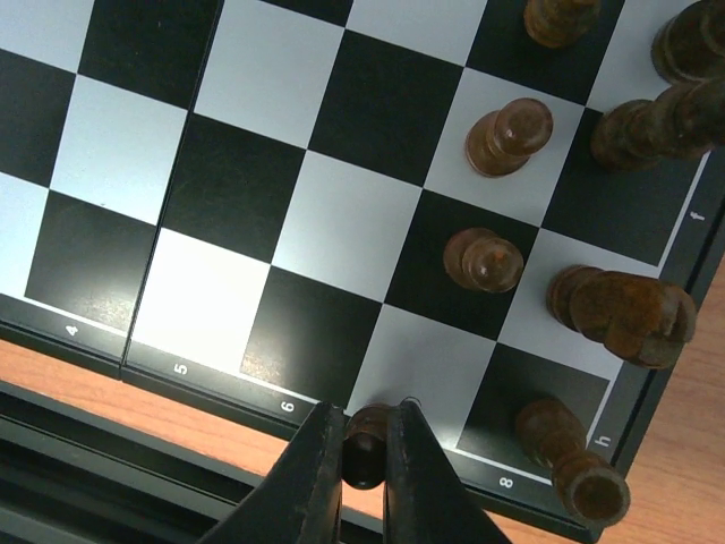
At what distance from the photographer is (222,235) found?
0.119 m

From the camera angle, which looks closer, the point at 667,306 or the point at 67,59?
the point at 667,306

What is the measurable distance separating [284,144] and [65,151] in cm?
6.0

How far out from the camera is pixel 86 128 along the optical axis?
0.118 m

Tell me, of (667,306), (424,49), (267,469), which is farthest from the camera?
(267,469)

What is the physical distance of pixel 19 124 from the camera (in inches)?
4.68

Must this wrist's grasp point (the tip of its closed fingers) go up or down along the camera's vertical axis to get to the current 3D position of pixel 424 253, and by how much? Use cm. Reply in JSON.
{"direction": "up", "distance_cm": 3.9}

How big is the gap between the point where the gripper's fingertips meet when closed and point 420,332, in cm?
3.2

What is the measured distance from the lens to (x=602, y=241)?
0.371ft

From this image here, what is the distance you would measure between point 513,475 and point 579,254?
62mm

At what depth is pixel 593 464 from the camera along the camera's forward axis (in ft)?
0.297

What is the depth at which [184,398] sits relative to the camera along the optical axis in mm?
124

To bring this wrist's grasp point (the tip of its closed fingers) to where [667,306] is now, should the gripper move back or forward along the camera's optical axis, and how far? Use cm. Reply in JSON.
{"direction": "back", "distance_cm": 1.8}

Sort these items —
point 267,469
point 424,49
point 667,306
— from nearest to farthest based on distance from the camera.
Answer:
point 667,306
point 424,49
point 267,469

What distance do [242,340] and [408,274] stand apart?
0.048 meters

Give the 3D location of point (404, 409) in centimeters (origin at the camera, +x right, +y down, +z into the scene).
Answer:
(0.8, 2.6, 8.4)

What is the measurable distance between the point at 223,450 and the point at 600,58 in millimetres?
155

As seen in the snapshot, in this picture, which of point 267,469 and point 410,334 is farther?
point 267,469

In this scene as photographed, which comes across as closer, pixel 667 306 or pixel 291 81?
pixel 667 306

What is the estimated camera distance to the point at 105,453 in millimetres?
149

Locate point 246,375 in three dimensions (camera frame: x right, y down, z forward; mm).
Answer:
(-32, 29, 122)

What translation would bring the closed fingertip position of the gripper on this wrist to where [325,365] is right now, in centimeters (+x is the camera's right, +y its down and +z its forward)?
(-1.1, -0.8, 2.5)

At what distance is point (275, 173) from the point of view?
11.6 cm

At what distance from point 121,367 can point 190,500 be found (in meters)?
0.056

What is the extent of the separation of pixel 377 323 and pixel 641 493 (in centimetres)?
10.1

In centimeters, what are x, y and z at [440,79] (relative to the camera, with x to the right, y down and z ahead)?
(1.9, -4.8, 11.1)

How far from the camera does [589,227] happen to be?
0.113m
